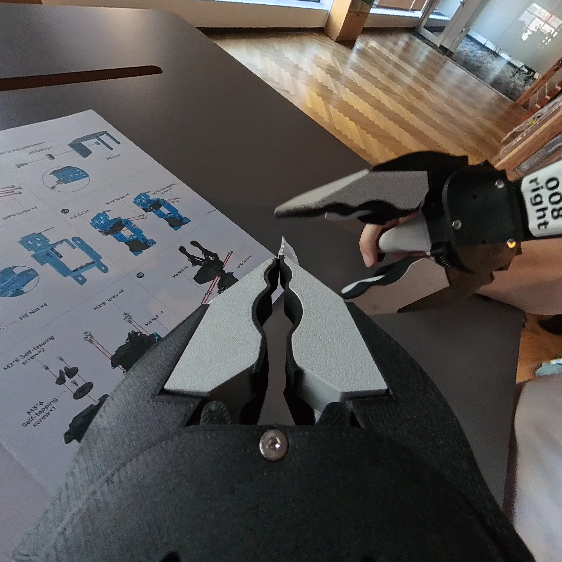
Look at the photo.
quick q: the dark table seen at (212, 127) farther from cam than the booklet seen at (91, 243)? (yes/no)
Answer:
yes
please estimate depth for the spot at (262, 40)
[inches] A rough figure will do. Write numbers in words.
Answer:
one hundred forty inches
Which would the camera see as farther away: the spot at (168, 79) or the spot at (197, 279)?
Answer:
the spot at (168, 79)
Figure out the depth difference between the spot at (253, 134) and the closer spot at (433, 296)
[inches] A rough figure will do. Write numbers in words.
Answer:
seven inches
